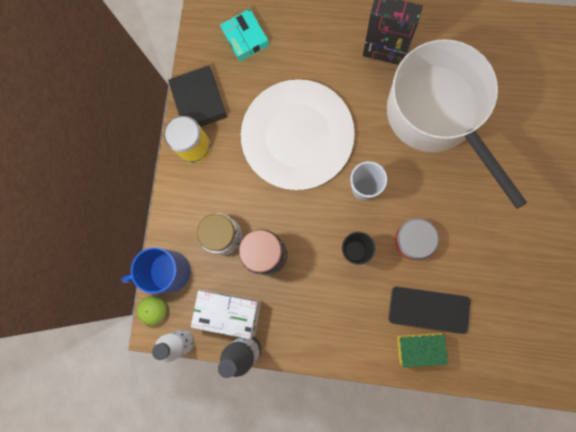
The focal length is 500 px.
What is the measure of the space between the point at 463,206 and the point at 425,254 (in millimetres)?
140

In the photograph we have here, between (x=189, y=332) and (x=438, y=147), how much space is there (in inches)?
25.40

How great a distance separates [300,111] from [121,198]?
0.78 metres

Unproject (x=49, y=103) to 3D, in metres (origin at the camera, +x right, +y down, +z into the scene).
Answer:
(-0.549, -0.258, 1.155)

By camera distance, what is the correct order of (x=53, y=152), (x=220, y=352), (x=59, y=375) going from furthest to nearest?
(x=59, y=375), (x=53, y=152), (x=220, y=352)

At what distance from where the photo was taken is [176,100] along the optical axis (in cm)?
109.0

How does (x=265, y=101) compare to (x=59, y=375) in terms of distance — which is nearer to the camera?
(x=265, y=101)

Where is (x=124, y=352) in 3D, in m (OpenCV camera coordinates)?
(-0.588, 0.491, 1.805)

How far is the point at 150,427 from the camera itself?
176.5 centimetres

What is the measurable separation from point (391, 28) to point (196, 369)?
1.33 metres

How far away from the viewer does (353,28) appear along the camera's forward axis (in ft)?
3.68

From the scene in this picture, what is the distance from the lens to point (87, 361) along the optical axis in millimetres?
1809

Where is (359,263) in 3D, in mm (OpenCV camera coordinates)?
(139, 92, 970)

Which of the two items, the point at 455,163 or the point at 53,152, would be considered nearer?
the point at 455,163

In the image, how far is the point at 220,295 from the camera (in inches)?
38.92

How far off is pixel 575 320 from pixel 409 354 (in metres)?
0.35

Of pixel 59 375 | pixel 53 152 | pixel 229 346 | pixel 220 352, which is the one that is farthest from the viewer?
pixel 59 375

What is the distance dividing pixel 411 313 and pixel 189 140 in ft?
1.87

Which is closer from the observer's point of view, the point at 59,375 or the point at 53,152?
the point at 53,152

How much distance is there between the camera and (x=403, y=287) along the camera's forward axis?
3.392 ft

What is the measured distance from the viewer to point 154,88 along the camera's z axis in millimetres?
1784

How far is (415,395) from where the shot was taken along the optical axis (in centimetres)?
172.1

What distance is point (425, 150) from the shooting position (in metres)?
1.07
